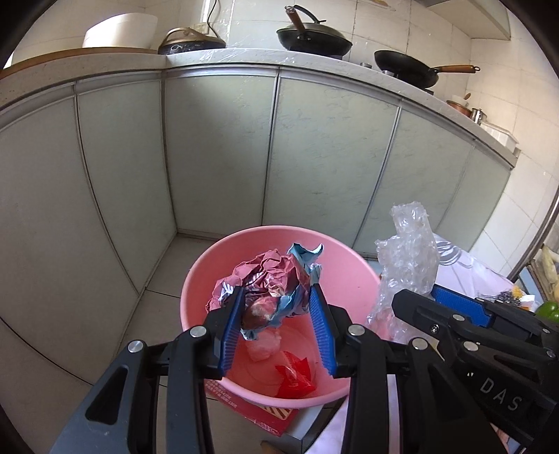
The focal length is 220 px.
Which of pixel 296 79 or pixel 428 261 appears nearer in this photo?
pixel 428 261

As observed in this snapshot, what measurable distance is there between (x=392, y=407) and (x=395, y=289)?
0.373 feet

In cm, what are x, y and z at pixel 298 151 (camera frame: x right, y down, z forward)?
(6.5, -28.1, 66.0)

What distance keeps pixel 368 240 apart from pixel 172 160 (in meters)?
0.857

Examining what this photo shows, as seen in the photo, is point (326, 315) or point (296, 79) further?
point (296, 79)

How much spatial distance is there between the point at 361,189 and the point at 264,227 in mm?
565

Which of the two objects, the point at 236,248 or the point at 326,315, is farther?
the point at 236,248

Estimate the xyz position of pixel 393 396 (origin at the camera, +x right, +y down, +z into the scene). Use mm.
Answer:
(100, 138, 129)

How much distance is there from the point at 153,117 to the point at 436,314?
0.783 metres

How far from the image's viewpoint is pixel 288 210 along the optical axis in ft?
2.653

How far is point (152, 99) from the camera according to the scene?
48.8 centimetres

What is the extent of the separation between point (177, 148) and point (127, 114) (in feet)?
0.866

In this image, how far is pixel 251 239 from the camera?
0.942 ft

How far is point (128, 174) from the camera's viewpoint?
487 mm

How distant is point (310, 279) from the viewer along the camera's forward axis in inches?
5.09

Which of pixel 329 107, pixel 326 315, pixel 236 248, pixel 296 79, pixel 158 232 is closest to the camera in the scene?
pixel 326 315

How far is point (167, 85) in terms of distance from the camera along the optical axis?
19.93 inches

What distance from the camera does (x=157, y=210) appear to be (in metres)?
0.701

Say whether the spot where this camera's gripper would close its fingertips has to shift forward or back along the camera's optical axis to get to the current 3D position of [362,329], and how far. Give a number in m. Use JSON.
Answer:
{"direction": "back", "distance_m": 0.051}

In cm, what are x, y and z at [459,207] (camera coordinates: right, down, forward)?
(82.8, -13.9, 71.9)

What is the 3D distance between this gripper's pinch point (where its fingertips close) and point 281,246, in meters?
0.179

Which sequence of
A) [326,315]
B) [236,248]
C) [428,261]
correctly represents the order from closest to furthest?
[326,315]
[428,261]
[236,248]

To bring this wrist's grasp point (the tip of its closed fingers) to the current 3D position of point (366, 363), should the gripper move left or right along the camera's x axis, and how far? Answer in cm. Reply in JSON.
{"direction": "right", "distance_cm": 3.1}

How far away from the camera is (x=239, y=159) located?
686mm

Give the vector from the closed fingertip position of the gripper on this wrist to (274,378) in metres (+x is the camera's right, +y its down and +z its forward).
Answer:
(-0.006, 0.185, 0.155)

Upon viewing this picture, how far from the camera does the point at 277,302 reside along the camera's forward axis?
4.48 inches

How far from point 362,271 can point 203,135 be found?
25.38 inches
